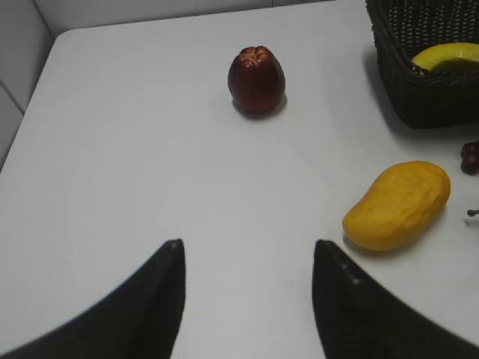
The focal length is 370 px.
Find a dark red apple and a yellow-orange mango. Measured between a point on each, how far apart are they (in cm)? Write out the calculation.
Dark red apple: at (257, 80), depth ≈ 44.8 cm
Yellow-orange mango: at (398, 204), depth ≈ 34.6 cm
Gap across the image ≈ 19.1 cm
Depth gap = 44.8 - 34.6 = 10.2 cm
Distance = √(gap across the image² + depth gap²) = √(19.1² + 10.2²) = 21.7 cm
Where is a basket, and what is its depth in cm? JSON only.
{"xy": [426, 97], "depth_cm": 40.2}
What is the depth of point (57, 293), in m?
0.353
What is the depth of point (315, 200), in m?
0.416
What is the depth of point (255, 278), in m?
0.367
